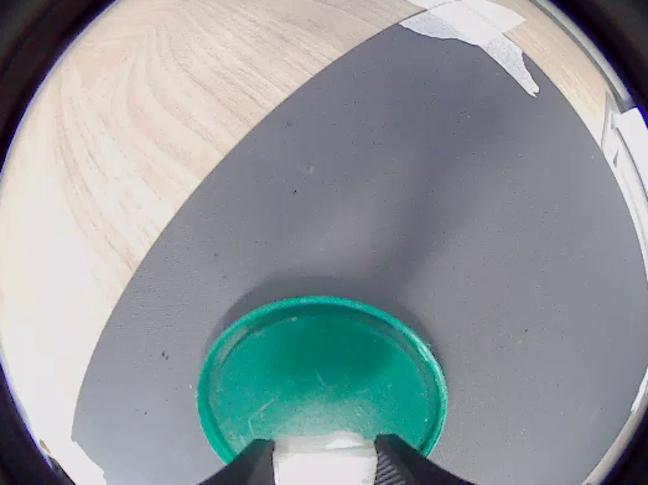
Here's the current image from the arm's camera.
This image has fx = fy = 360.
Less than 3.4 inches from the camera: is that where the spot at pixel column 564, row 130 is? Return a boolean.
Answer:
False
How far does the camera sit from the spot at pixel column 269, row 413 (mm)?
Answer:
104 millimetres
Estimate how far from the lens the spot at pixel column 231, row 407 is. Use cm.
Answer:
10.4 centimetres
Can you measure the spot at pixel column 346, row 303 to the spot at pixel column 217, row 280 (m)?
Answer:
0.041 metres
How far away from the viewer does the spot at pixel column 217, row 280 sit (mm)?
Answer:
108 millimetres
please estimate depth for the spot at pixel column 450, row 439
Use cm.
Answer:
10.6 centimetres
